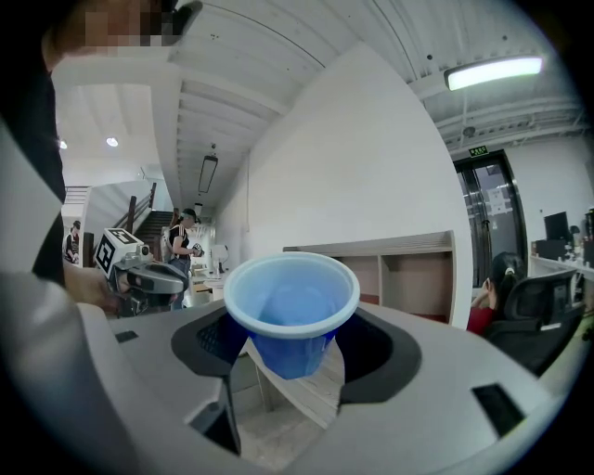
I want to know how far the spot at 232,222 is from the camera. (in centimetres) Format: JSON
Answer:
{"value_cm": 258.1}
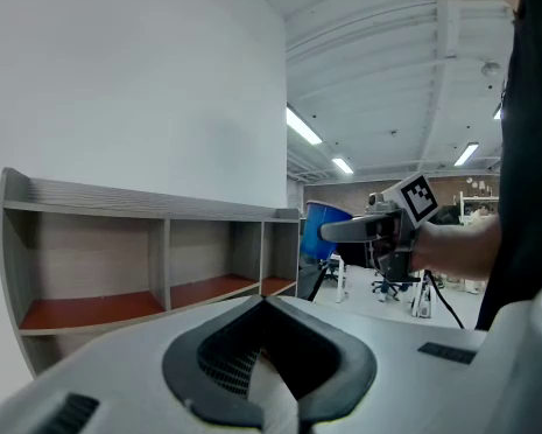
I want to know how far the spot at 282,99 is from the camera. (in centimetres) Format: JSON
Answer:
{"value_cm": 91.6}
